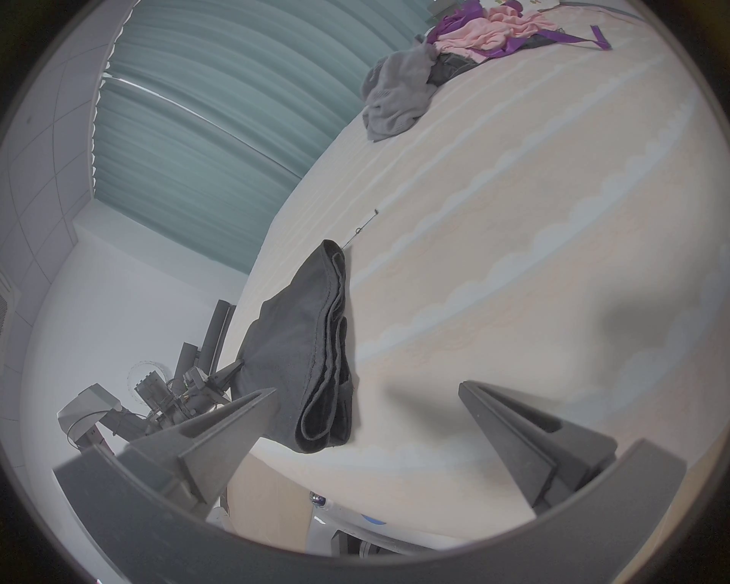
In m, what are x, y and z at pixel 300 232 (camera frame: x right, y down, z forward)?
(-0.157, -0.146, 0.461)

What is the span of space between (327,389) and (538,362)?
13.6 cm

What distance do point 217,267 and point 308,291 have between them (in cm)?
267.4

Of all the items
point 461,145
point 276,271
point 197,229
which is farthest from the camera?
point 197,229

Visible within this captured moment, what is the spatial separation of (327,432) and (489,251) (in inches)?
6.19

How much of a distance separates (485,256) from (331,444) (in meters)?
0.162

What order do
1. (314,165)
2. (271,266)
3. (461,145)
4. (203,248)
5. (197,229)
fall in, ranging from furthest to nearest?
1. (203,248)
2. (197,229)
3. (314,165)
4. (271,266)
5. (461,145)

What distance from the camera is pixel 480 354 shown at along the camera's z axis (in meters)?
0.088

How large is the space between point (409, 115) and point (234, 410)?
1.273 ft

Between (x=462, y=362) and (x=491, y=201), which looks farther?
(x=491, y=201)

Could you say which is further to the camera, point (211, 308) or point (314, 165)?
point (211, 308)

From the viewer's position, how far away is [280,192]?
61.23 inches

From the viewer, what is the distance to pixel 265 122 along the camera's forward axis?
1072mm

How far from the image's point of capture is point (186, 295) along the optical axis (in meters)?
1.829

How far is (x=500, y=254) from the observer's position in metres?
0.098

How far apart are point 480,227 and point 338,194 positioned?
318 mm

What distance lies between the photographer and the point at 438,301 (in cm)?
11.9

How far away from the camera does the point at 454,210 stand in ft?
0.449

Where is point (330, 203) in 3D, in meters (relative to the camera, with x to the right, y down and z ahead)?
(-0.069, -0.180, 0.377)

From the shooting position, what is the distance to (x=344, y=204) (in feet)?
1.016

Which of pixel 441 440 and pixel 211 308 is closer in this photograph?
pixel 441 440

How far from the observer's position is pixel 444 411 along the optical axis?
0.088m

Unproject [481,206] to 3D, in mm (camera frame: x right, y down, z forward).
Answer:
(82, -60, 119)
